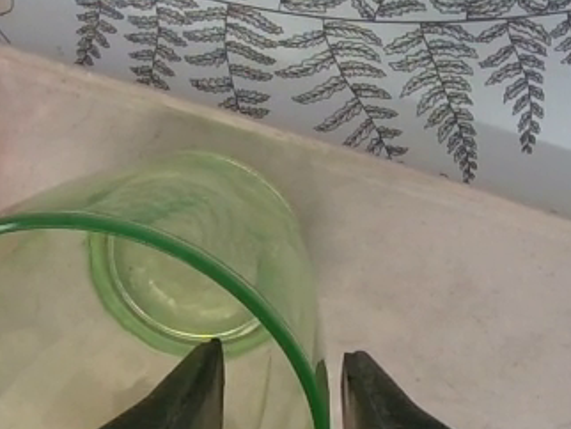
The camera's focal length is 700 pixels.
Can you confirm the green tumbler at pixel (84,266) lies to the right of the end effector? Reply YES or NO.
NO
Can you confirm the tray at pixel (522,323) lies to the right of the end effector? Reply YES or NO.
YES
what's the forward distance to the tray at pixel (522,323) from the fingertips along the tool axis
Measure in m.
0.038
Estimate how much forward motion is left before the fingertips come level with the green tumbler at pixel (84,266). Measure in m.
0.047
